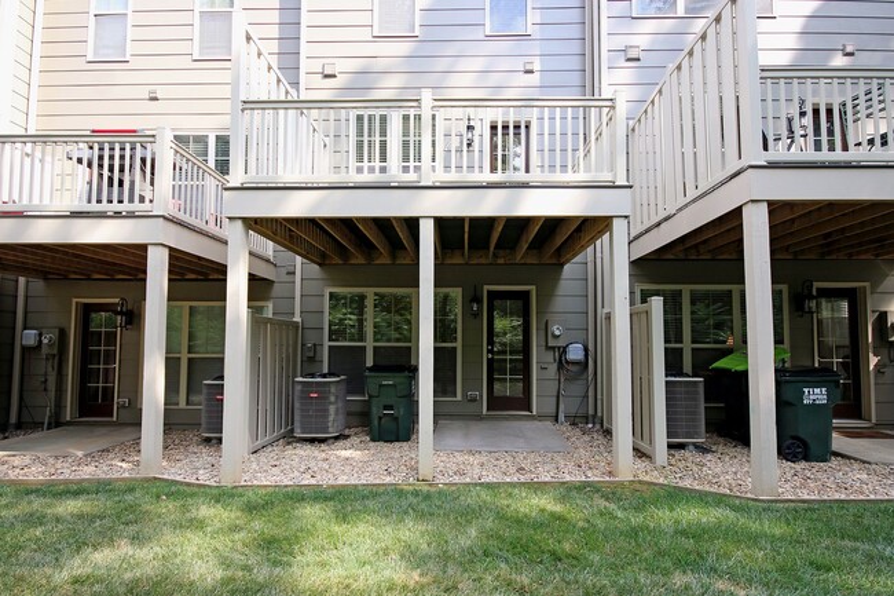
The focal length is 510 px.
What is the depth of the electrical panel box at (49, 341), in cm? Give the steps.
Opposite edges: (49, 328), (49, 355)
Real size ≈ 38.4 cm
Size in pixels = 355 - 328 = 27 px
Distance = focal length * real size / size in pixels = 510 * 38.4 / 27 = 725.3 cm
